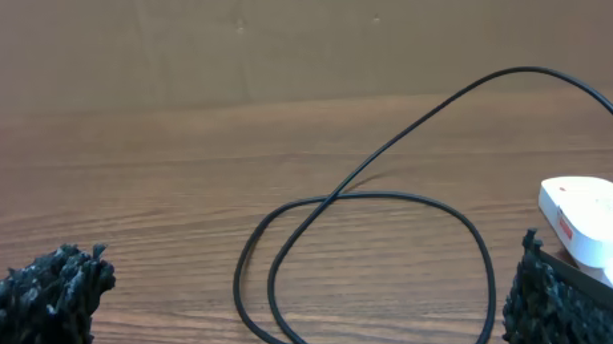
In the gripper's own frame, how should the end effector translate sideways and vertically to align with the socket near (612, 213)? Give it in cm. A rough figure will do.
20 centimeters to the right / 11 centimeters down.
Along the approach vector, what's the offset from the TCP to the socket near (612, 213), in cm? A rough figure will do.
16 centimeters.
